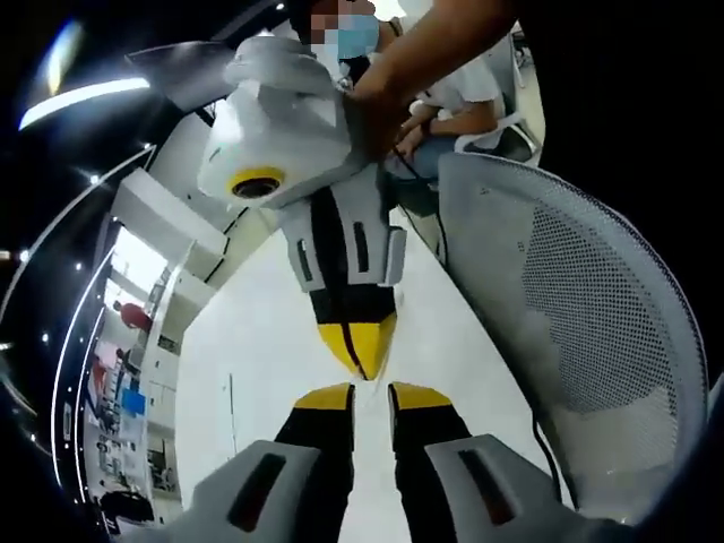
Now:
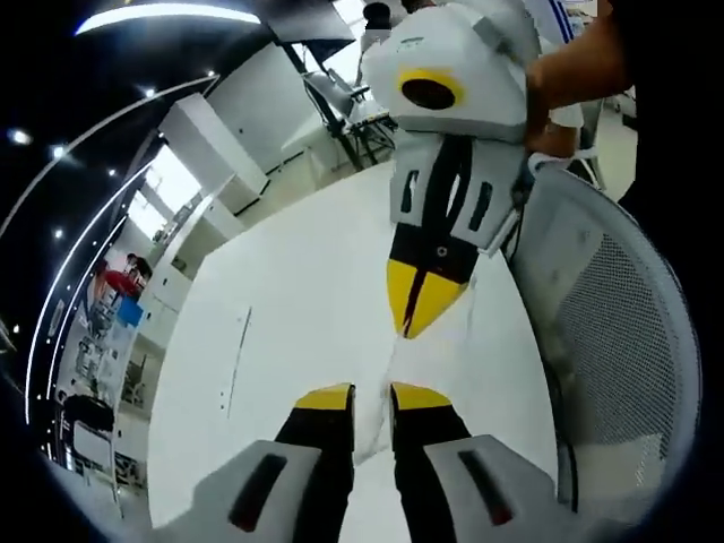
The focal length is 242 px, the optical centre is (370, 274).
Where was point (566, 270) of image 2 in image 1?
[499, 258]
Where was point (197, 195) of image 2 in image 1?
[165, 270]
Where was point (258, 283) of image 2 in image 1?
[232, 348]
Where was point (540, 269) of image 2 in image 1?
[474, 264]
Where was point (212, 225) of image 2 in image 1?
[184, 297]
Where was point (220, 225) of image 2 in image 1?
[192, 295]
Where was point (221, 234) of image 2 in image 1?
[195, 304]
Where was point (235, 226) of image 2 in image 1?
[207, 293]
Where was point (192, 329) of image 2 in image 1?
[190, 404]
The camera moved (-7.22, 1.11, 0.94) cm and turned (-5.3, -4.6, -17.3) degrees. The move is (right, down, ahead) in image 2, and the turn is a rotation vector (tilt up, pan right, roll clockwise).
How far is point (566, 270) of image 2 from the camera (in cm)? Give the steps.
In image 1: (499, 258)
Lens distortion: too large to triangulate
Estimated depth ≈ 22.4 cm
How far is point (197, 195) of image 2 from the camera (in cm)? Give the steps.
In image 1: (165, 270)
Lens distortion: too large to triangulate
Estimated depth ≈ 375.6 cm
